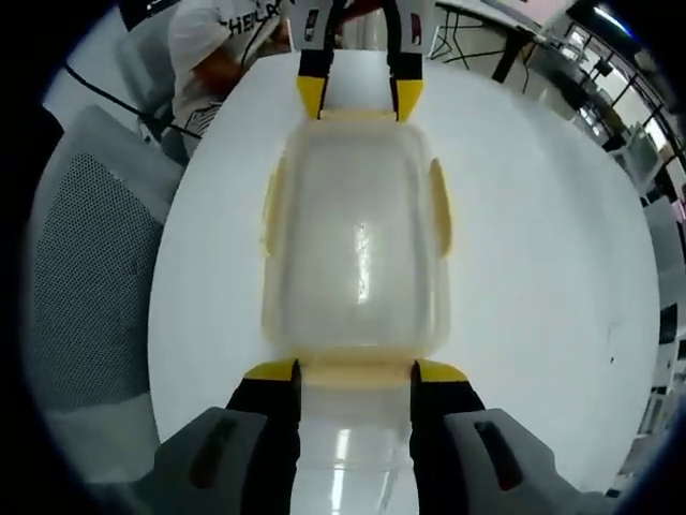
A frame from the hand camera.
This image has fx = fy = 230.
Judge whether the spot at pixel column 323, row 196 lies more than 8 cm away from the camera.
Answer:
Yes.
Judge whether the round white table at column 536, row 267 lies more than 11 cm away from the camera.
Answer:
Yes.
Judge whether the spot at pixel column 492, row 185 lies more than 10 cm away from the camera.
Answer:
Yes.
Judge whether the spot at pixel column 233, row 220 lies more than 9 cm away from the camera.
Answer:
Yes.
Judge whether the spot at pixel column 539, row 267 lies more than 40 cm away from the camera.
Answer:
No.
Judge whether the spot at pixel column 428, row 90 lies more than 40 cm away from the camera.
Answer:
No.
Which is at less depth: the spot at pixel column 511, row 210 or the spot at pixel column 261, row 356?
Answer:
The spot at pixel column 261, row 356.
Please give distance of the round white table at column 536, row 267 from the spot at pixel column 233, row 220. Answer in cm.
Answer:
28.5 cm.
